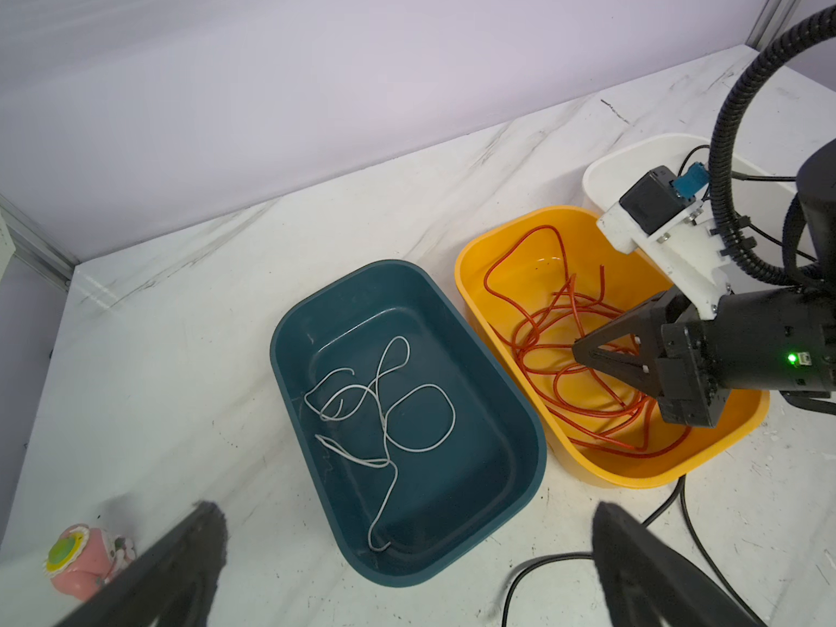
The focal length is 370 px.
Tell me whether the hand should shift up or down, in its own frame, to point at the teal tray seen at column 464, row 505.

down

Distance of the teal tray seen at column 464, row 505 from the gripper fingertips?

~23.2 cm

